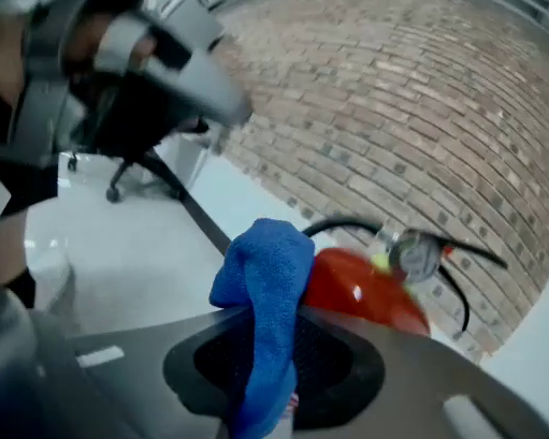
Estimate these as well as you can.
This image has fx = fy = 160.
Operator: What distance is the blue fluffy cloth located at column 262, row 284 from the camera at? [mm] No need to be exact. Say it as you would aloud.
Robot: ninety-four millimetres
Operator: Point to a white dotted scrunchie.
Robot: not in view
